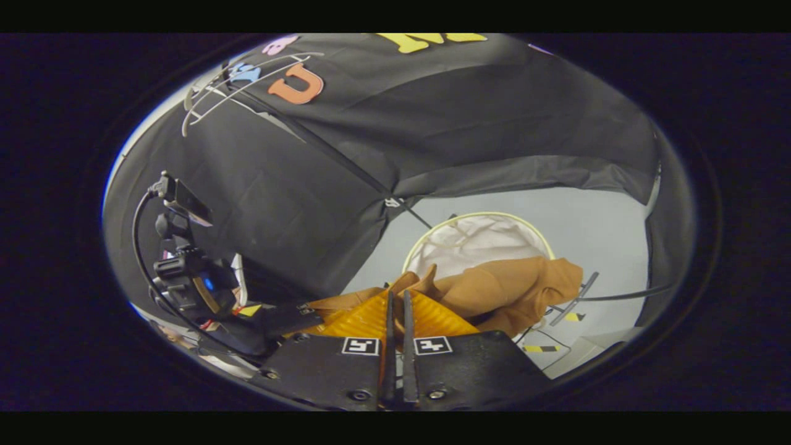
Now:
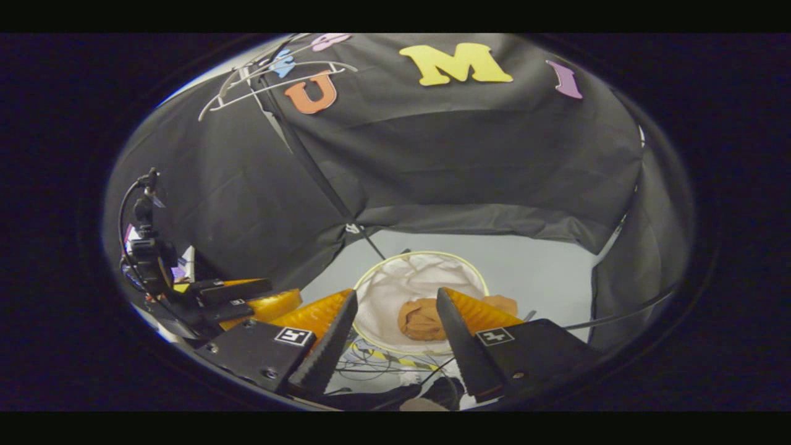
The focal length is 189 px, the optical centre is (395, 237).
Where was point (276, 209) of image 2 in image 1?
[308, 200]
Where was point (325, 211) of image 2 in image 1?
[360, 191]
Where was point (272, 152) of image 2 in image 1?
[284, 149]
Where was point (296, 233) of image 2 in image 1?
[336, 218]
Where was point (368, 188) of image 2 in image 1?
[396, 159]
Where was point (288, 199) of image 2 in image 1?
[318, 188]
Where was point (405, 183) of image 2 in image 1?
[433, 147]
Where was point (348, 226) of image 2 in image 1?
[387, 201]
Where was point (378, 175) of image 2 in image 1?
[402, 144]
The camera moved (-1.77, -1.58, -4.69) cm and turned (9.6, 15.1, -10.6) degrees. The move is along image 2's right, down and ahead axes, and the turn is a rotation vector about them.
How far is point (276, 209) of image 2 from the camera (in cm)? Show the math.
Match in image 1: (308, 200)
Lens distortion: too large to triangulate
Depth ≈ 92.6 cm
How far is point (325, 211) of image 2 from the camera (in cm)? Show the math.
Match in image 1: (360, 191)
Lens distortion: too large to triangulate
Depth ≈ 110.4 cm
